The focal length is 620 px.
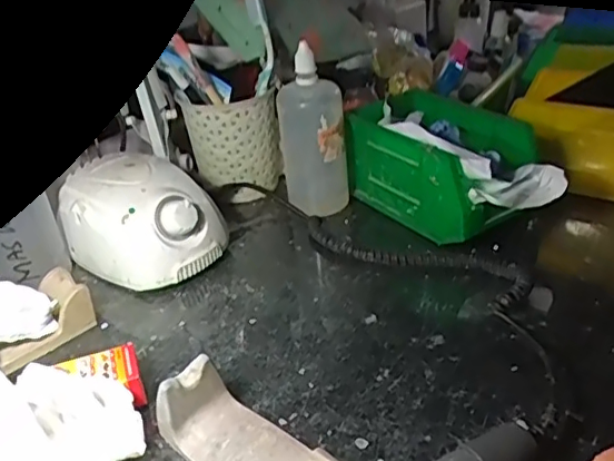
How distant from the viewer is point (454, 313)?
464mm

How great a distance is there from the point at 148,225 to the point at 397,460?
0.272 meters

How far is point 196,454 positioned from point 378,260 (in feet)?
0.751

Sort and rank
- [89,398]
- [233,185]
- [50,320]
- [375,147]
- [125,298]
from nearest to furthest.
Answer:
[89,398] < [50,320] < [125,298] < [375,147] < [233,185]

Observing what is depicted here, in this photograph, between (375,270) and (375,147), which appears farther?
(375,147)

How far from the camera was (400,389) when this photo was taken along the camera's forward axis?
403 millimetres

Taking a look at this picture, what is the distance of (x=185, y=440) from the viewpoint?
1.218ft

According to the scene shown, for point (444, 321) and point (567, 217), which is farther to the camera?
point (567, 217)

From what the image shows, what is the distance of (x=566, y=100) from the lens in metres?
0.588

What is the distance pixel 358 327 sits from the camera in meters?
0.460

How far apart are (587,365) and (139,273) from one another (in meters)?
0.341

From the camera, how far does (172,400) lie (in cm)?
36.6

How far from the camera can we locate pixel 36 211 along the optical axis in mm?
522

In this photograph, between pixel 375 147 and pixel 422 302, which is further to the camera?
pixel 375 147

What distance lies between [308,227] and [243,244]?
63 mm

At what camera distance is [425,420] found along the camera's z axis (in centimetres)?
38.0

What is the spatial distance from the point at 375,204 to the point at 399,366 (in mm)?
223

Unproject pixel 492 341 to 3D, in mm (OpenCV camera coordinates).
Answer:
(130, 77, 437)

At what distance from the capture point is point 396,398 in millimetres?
397

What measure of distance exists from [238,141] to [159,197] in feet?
0.412

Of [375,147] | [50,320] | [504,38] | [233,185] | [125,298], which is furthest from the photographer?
[504,38]

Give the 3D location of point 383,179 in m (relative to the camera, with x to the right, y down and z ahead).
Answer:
(0.072, -0.048, 0.589)

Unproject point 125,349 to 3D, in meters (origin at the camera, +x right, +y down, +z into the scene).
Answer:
(-0.124, 0.081, 0.427)
